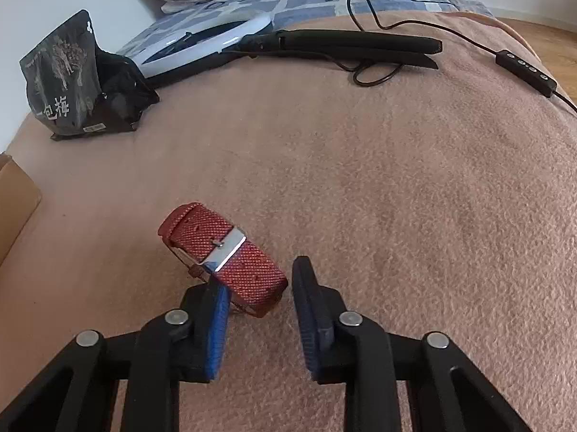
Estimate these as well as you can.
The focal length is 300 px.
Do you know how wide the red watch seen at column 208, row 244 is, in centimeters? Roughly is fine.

2cm

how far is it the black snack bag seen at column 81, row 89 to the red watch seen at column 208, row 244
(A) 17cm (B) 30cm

(B) 30cm

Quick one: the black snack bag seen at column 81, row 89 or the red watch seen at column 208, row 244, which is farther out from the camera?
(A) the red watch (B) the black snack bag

(B) the black snack bag

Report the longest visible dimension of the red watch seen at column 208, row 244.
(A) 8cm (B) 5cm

(B) 5cm

